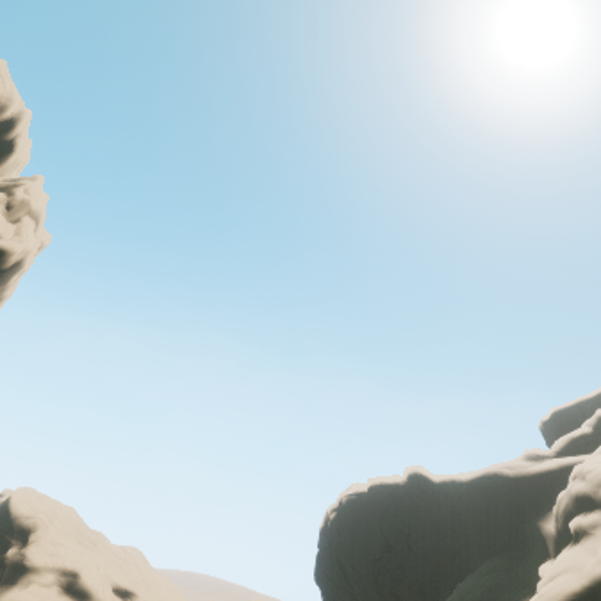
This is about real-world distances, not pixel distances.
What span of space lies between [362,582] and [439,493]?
1061 centimetres

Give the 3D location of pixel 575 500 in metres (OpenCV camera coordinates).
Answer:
(16.70, 12.21, 41.86)

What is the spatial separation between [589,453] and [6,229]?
46.7 meters

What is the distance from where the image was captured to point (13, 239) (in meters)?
32.6

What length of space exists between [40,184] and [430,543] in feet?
140

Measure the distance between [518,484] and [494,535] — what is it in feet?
14.0

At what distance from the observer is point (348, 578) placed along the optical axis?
5616cm

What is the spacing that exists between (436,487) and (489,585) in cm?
1157

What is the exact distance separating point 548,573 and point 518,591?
195 inches

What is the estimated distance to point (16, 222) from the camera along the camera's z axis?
1333 inches

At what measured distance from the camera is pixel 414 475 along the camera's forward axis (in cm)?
5404

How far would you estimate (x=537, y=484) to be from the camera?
4815 centimetres

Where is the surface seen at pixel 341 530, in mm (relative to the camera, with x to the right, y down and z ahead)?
(3019, 21007, 57755)

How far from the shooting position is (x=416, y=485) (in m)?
54.2

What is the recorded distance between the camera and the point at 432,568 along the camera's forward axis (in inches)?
2032

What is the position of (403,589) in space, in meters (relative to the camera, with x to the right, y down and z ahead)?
(7.55, 22.91, 51.54)

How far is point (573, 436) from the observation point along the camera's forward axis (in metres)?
52.0

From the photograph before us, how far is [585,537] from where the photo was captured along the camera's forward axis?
37.9m
